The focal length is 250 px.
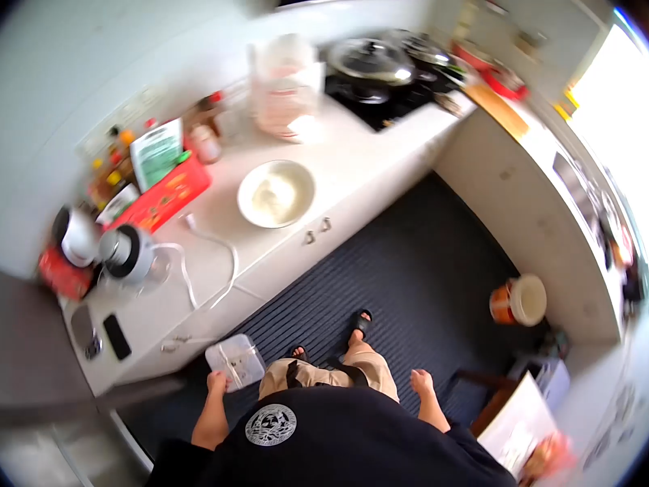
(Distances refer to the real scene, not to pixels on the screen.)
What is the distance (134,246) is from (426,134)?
1128 millimetres

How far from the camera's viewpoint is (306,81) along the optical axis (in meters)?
0.553

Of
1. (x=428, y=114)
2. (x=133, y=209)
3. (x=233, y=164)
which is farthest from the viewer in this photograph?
(x=428, y=114)

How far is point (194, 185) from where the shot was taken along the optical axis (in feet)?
2.333

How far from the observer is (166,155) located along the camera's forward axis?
56.1 cm

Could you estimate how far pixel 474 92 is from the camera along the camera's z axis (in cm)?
90.7

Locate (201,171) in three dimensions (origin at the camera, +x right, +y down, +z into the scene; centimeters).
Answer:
(-40.2, -24.1, 72.9)

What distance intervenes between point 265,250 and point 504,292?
1.440m

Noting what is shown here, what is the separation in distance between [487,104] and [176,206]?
55.78 inches

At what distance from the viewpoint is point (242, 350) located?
1101 millimetres

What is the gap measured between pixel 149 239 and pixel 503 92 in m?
1.842

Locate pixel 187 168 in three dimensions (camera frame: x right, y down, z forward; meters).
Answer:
(-0.415, -0.232, 0.653)

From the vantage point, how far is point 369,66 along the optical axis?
2.555 feet

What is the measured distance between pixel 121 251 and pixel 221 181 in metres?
0.403

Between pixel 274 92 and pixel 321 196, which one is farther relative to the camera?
pixel 321 196

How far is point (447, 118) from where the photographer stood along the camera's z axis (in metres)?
0.953

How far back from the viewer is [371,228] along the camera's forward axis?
149.5 cm

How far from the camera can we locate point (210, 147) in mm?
724

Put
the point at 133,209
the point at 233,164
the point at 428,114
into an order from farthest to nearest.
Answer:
the point at 428,114 > the point at 233,164 > the point at 133,209

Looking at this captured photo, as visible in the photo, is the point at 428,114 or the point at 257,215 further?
the point at 428,114

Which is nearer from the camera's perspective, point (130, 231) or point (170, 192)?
point (130, 231)

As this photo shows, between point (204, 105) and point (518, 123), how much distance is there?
4.554 ft

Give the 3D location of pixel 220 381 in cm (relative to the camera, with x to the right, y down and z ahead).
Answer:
(-28.9, 39.0, 58.4)
